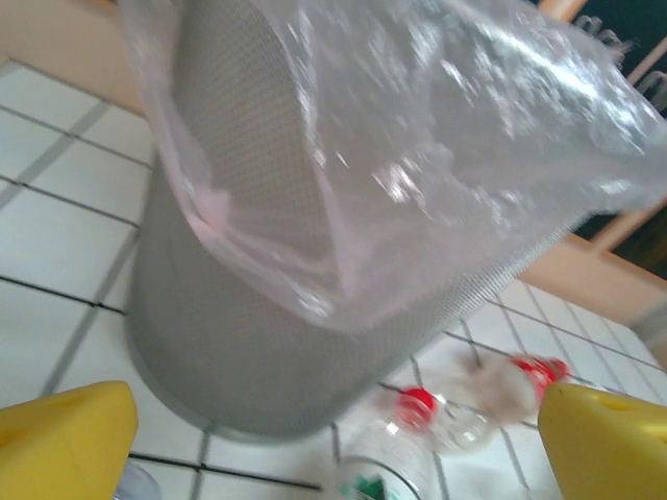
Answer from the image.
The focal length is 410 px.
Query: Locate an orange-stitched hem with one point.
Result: I can't spot any orange-stitched hem.
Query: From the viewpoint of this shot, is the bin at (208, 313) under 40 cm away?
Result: yep
